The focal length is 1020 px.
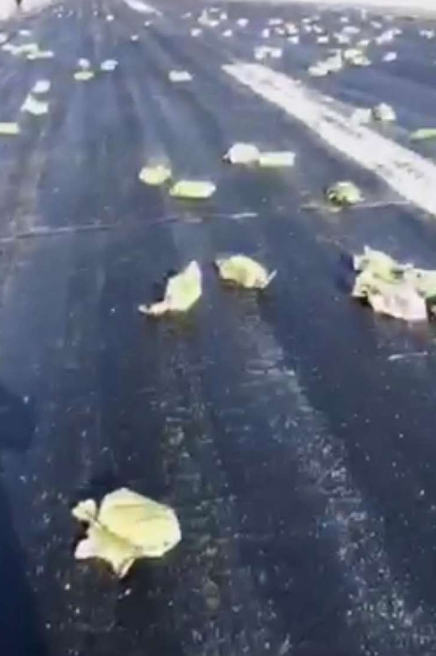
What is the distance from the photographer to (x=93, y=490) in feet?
12.1

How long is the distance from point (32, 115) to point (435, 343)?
738cm

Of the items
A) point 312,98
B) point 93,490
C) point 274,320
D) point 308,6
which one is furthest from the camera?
point 308,6

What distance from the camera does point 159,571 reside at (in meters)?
3.21

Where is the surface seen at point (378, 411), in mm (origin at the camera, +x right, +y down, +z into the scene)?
(657, 343, 4159)

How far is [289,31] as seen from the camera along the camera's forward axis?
1919 cm

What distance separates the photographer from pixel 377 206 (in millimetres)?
6831

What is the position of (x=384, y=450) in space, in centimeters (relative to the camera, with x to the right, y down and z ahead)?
(63, 47, 386)

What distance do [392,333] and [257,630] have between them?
219 cm

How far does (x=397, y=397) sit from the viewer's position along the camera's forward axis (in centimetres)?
425

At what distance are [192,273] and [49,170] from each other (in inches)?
132

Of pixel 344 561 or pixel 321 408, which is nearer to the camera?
pixel 344 561

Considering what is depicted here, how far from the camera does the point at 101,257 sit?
6150mm

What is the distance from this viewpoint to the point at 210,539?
3347 mm

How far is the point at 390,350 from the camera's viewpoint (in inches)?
184

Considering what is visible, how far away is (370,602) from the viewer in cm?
302

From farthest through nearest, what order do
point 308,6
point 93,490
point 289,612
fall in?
point 308,6 > point 93,490 > point 289,612

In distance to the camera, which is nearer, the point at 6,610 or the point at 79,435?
the point at 6,610

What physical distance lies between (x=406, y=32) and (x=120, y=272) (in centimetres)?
1329

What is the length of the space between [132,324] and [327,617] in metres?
2.42

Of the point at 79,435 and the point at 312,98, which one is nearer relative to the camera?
the point at 79,435

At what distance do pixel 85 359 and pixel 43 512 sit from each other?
51.7 inches

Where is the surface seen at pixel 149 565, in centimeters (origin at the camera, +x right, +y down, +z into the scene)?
(-22, 76, 324)
